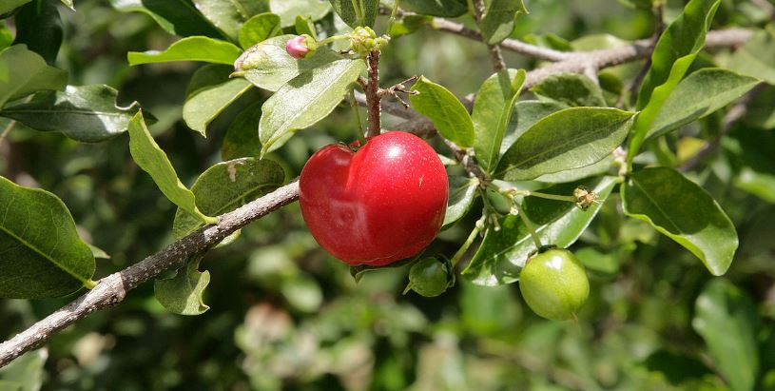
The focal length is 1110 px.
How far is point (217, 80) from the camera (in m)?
0.193
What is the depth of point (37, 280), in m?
0.170
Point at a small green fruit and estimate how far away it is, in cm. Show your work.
Pixel: (554, 284)
Endpoints: (540, 253), (570, 318)
Span in the image = √((570 − 540)² + (318 − 253)²) = 72 px
Physical span ≈ 1.1 cm
Distance = focal length × physical span ÷ span in the image = 1110 × 1.1 ÷ 72 = 17.0 cm
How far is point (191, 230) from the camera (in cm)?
16.9
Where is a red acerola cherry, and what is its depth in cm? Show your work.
Pixel: (375, 198)
Endpoints: (302, 211), (447, 185)
Span in the image = √((447 − 302)² + (211 − 185)²) = 147 px
Physical span ≈ 2.1 cm
Distance = focal length × physical span ÷ span in the image = 1110 × 2.1 ÷ 147 = 15.9 cm
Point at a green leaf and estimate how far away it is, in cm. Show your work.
Pixel: (519, 242)
Endpoints: (466, 278), (614, 179)
Span in the image = √((614 − 466)² + (278 − 179)²) = 178 px
Physical span ≈ 2.9 cm
Distance = focal length × physical span ÷ span in the image = 1110 × 2.9 ÷ 178 = 18.1 cm
